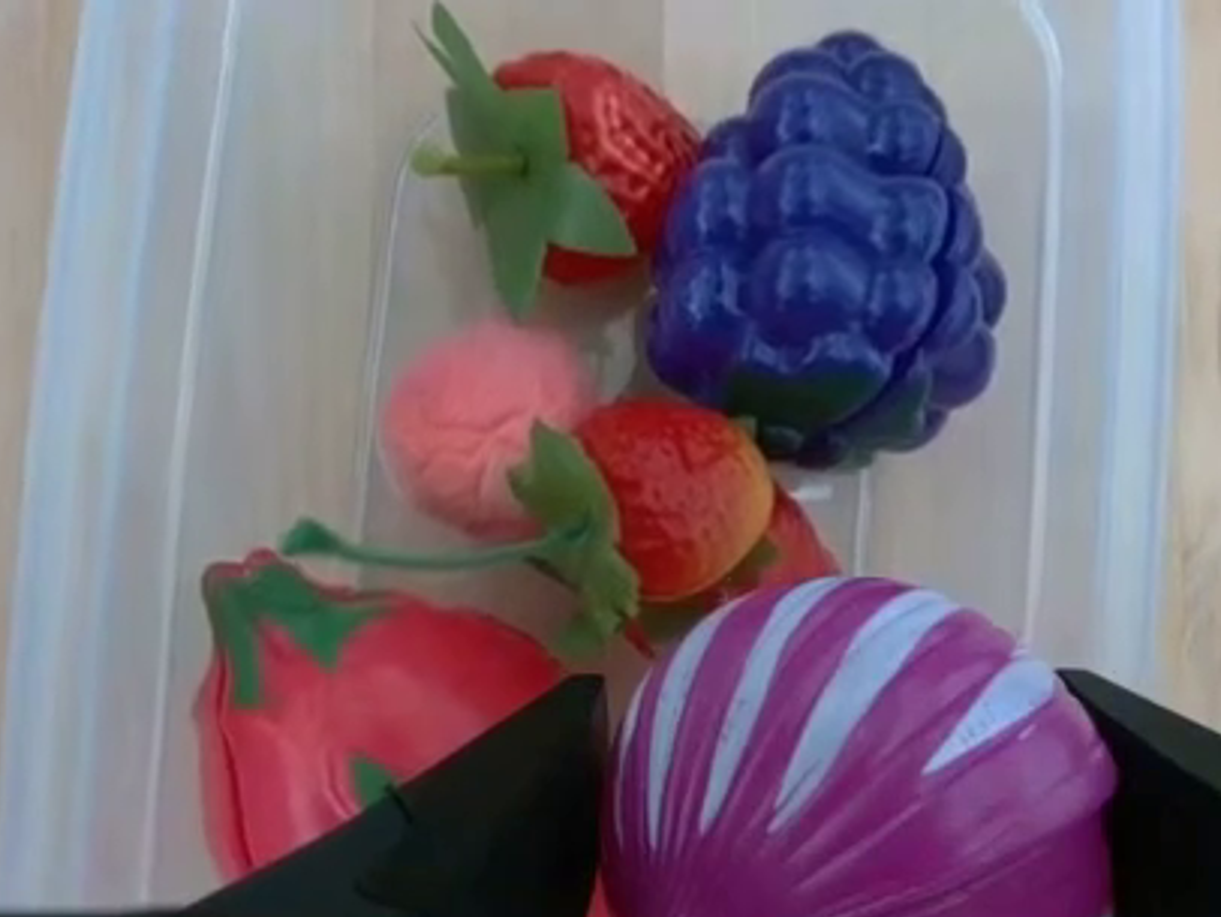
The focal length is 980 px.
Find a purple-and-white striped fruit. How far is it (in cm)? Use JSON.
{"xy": [855, 813], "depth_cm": 7.7}
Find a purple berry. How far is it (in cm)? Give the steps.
Pixel: (816, 257)
Edges: (743, 412), (946, 113)
Apparent size = √((946 − 743)² + (412 − 113)²) = 361 px
Actual size ≈ 4.7 cm
Depth = focal length × actual size ÷ apparent size = 980 × 4.7 ÷ 361 = 12.8 cm
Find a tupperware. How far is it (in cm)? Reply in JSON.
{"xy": [121, 452], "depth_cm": 14.5}
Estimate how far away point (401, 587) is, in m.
0.144
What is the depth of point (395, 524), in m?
0.151
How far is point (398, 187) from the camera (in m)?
0.154
